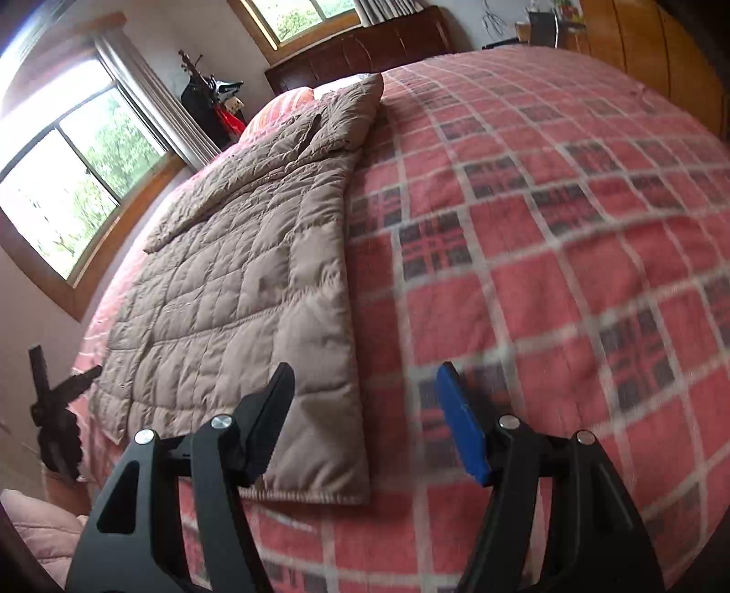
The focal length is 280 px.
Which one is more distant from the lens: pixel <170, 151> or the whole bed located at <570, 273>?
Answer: pixel <170, 151>
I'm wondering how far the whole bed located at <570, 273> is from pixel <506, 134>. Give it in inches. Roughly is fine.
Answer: 6 in
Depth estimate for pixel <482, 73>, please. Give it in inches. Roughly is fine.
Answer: 11 in
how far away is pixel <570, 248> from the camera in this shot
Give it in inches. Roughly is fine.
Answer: 4 in
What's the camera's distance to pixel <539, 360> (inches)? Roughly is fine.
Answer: 4 in
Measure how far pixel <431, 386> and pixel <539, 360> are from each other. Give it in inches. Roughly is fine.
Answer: 2 in
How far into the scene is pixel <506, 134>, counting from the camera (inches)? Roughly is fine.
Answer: 7 in
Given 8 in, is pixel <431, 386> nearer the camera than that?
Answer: yes
